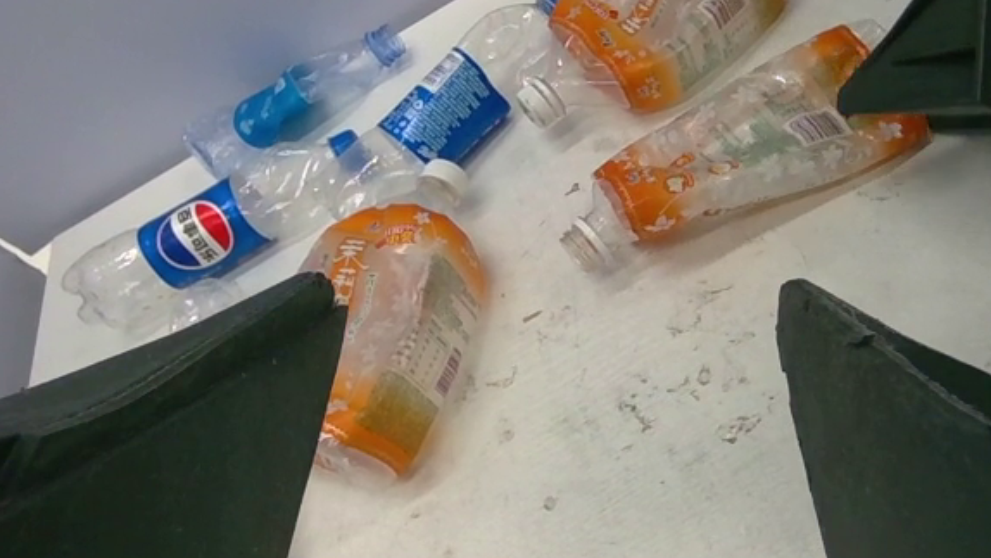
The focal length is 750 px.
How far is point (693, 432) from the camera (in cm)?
36.4
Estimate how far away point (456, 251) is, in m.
0.426
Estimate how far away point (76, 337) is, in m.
0.589
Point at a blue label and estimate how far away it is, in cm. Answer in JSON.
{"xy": [199, 239], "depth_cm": 53.0}
